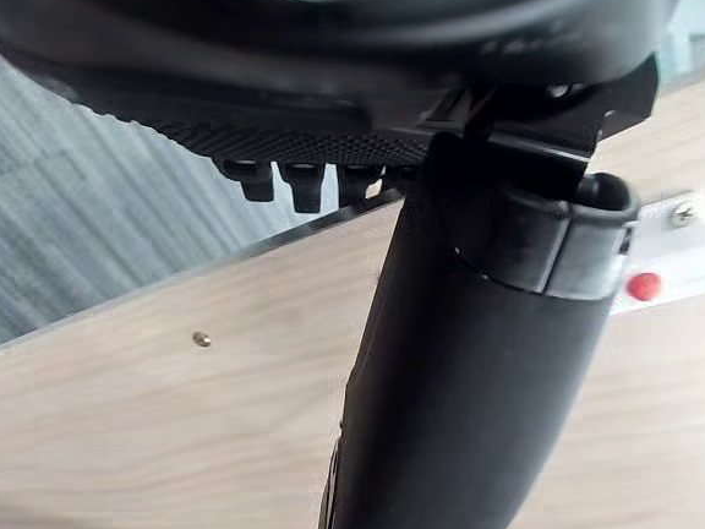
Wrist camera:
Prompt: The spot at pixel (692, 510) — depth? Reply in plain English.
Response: Along the camera's viewing axis, the spot at pixel (692, 510) is 0.207 m out.

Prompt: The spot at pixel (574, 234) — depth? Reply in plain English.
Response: Along the camera's viewing axis, the spot at pixel (574, 234) is 0.042 m out.

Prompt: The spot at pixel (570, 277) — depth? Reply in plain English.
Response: Along the camera's viewing axis, the spot at pixel (570, 277) is 0.043 m out.

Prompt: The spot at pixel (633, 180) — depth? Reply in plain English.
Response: Along the camera's viewing axis, the spot at pixel (633, 180) is 0.140 m out.

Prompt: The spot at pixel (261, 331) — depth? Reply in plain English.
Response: Along the camera's viewing axis, the spot at pixel (261, 331) is 0.211 m out.

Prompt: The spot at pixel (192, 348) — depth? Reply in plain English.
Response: Along the camera's viewing axis, the spot at pixel (192, 348) is 0.224 m out.

